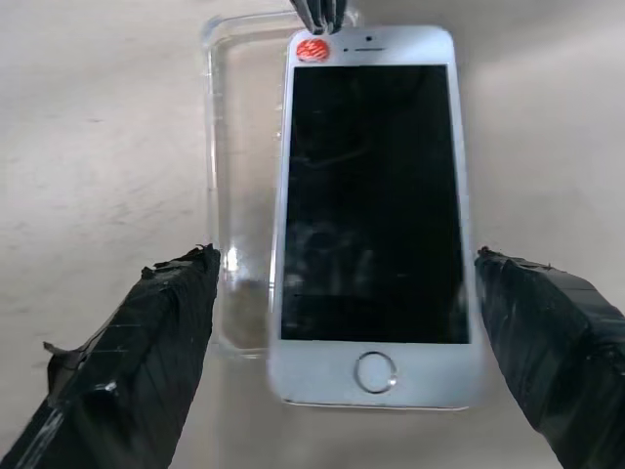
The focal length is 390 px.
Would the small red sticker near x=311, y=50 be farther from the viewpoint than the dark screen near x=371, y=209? yes
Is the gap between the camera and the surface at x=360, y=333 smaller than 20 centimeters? yes
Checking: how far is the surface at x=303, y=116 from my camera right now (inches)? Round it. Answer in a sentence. The estimated depth of the surface at x=303, y=116 from the camera is 5 inches.
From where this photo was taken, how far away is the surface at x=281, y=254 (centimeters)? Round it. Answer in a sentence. Relative to the camera, the surface at x=281, y=254 sits at a depth of 11 centimeters.
